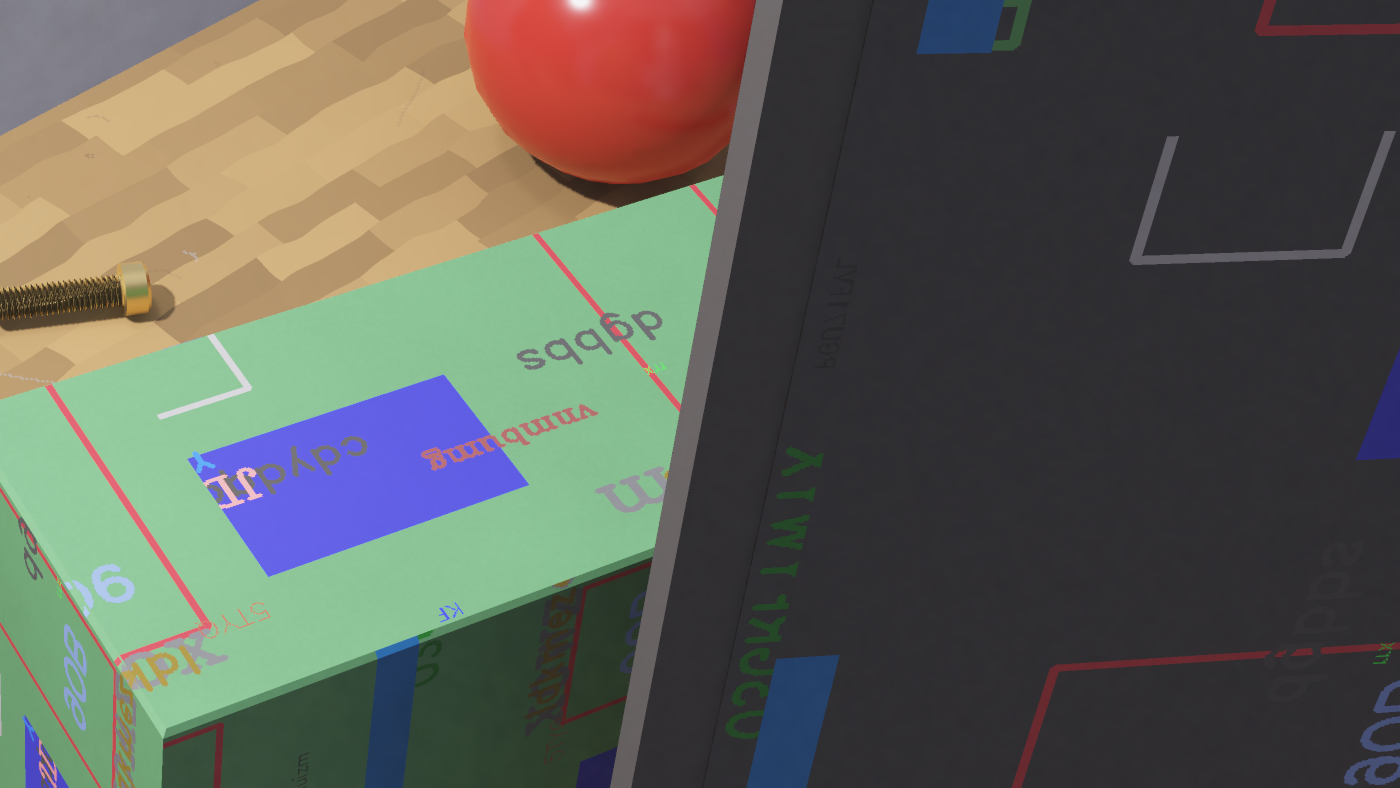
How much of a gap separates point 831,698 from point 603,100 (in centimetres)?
40.2

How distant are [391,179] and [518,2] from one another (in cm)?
6.2

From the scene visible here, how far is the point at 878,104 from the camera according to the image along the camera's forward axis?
32.2 centimetres

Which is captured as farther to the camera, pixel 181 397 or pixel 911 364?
pixel 181 397

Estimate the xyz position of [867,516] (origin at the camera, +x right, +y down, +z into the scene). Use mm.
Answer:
(19, 14, 366)

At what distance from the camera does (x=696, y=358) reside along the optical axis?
351 millimetres

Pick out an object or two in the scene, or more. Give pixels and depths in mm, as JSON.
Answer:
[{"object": "bolt", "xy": [82, 294], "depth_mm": 751}]

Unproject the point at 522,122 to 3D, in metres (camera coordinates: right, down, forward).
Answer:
(-0.043, -0.066, 0.788)

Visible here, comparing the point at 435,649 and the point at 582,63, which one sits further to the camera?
the point at 582,63

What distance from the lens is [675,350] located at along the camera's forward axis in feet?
1.551

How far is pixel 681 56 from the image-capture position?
772mm

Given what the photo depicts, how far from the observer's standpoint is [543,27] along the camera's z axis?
2.532 feet

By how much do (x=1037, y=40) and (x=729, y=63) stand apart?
462 millimetres

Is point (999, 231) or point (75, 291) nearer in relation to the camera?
point (999, 231)

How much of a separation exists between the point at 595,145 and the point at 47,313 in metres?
0.137

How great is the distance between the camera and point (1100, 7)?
31.9 centimetres

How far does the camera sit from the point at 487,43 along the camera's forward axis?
785 millimetres

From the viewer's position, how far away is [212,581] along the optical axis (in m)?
0.428
